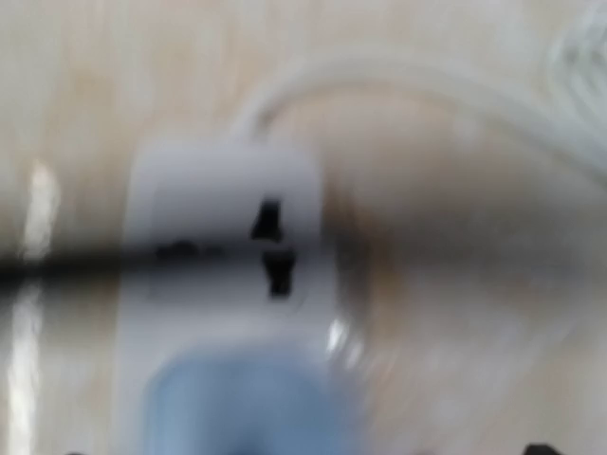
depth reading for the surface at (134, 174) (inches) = 5.8
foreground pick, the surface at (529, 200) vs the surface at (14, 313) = surface at (14, 313)
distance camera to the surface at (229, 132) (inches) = 6.2
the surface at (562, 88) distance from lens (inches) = 7.3
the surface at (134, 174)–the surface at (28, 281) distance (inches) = 1.8
